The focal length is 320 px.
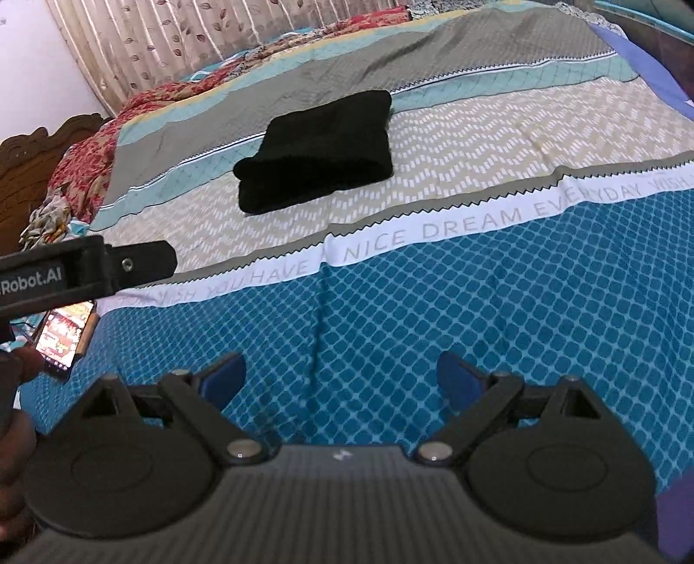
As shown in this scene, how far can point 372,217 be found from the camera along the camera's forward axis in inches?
12.69

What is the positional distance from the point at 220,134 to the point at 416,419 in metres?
0.673

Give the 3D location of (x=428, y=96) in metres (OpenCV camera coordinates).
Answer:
(0.156, -0.326, 0.493)

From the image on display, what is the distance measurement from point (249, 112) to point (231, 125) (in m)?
0.048

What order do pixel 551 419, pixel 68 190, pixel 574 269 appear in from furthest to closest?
1. pixel 68 190
2. pixel 574 269
3. pixel 551 419

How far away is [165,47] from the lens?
1013 mm

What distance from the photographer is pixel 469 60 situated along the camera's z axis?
0.473 meters

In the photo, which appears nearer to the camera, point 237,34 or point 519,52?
point 519,52

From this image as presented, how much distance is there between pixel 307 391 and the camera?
224mm

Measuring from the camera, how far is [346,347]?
24.0cm

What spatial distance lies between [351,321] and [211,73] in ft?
4.230

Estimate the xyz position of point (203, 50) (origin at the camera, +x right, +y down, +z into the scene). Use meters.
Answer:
(-0.587, -0.991, 1.050)

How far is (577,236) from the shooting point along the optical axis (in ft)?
0.690

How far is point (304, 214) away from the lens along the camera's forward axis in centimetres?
39.1

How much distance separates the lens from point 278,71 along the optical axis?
2.239ft

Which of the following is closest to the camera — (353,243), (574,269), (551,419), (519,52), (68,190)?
(551,419)

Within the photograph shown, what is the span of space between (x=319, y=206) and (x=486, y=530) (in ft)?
1.245

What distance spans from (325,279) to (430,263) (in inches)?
3.66

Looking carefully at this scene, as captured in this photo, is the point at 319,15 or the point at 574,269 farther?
the point at 319,15

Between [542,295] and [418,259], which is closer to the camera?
[542,295]

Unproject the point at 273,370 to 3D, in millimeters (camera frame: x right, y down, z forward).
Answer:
(-52, 70, 246)

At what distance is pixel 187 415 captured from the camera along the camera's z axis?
0.067m

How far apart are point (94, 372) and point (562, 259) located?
0.522m
